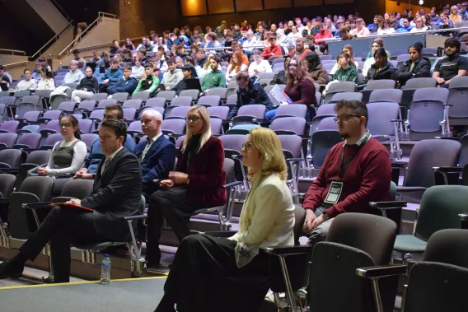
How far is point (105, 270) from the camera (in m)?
3.449
